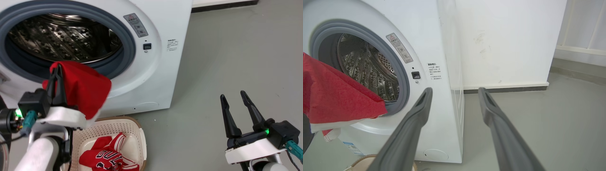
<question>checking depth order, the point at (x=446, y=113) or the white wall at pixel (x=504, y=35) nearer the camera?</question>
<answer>The point at (x=446, y=113) is nearer.</answer>
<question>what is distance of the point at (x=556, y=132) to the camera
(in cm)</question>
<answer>I'd estimate 62.7cm.</answer>
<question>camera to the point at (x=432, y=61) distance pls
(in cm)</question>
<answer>About 29.5cm from the camera.</answer>
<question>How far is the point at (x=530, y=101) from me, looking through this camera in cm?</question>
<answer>It's about 87.1cm away.</answer>
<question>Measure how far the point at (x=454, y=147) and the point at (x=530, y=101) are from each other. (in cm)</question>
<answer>~70.9cm</answer>
